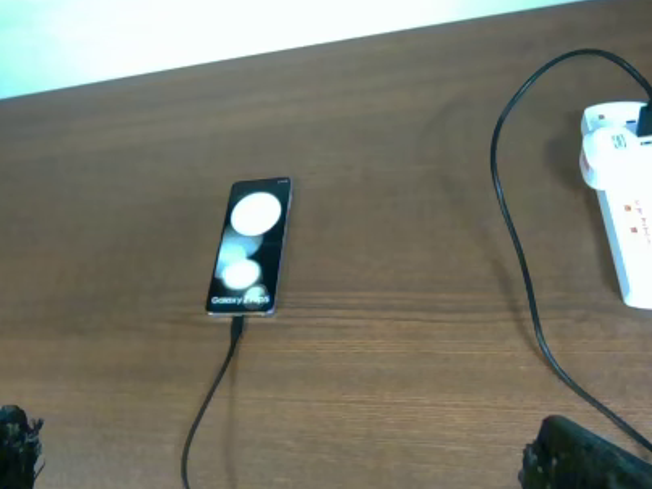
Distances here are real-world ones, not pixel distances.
| line length pixel (612, 65) to pixel (331, 108) | 30.9 centimeters. |
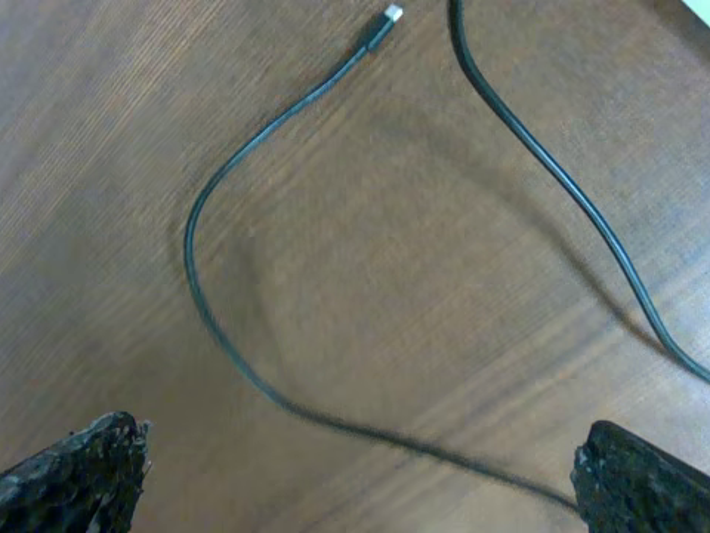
| line length pixel (367, 191) to pixel (595, 302) | 12.6 centimeters. |
